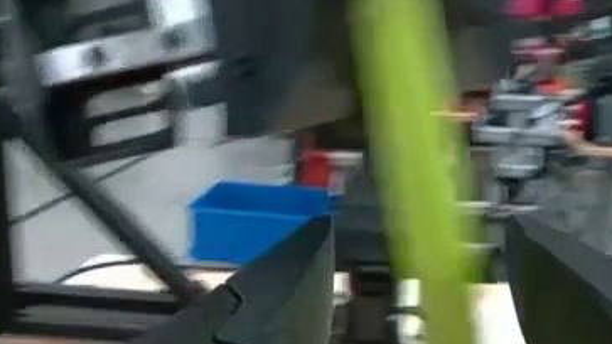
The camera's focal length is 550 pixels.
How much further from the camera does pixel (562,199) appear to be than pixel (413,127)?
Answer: Approx. 2923 mm
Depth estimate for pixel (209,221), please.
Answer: Approx. 2218 mm
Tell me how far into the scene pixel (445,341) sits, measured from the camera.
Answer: Approx. 96 mm
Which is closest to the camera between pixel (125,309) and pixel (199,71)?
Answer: Pixel (199,71)
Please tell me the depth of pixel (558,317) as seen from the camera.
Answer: Approx. 79 mm
